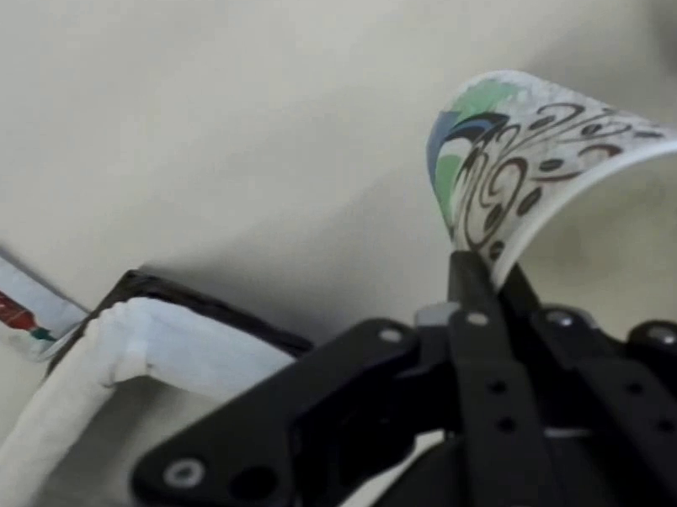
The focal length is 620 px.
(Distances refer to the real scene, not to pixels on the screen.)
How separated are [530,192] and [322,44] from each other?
16.7 cm

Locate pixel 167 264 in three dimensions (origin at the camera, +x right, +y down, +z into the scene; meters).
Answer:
(-0.088, 0.006, 0.325)

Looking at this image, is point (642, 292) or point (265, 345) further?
point (265, 345)

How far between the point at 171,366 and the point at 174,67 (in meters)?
0.131

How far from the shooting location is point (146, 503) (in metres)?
0.081

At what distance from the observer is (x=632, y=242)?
0.642ft

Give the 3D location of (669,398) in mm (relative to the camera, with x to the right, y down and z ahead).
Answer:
(51, 22, 93)

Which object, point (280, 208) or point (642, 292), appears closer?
point (642, 292)

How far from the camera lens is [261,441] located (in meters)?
0.092

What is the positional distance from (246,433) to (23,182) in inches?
9.44

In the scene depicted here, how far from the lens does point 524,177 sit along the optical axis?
0.508 feet

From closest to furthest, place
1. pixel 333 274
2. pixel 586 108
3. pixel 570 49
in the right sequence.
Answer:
pixel 586 108 < pixel 570 49 < pixel 333 274

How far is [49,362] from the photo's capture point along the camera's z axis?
33.8 centimetres

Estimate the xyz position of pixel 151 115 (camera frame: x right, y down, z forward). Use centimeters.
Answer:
(-8.5, -6.3, 28.5)

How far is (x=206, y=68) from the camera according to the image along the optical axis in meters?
0.279

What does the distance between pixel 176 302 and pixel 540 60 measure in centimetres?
22.1

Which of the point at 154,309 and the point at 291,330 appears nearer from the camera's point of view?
the point at 154,309

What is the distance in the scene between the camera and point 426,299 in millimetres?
375

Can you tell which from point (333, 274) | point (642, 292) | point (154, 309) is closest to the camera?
point (642, 292)

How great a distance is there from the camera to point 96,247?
31.2 cm

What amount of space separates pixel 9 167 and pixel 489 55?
9.13 inches

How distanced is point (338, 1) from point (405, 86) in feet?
0.172

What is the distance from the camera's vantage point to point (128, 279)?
31.5cm
